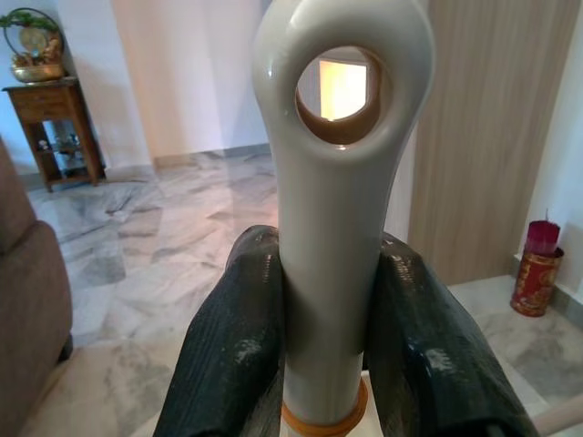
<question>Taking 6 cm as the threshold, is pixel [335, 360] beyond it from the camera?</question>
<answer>yes</answer>
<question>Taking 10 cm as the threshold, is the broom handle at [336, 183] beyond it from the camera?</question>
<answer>no</answer>
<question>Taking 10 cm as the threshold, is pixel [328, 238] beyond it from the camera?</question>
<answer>no</answer>
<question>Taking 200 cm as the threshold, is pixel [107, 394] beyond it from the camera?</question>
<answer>no</answer>
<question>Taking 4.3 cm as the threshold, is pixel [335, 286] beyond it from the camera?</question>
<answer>yes</answer>
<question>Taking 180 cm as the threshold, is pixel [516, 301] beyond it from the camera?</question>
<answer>no</answer>
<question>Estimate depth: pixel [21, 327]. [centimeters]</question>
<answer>87.1 cm</answer>
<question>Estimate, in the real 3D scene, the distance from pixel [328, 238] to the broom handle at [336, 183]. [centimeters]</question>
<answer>1.0 cm</answer>
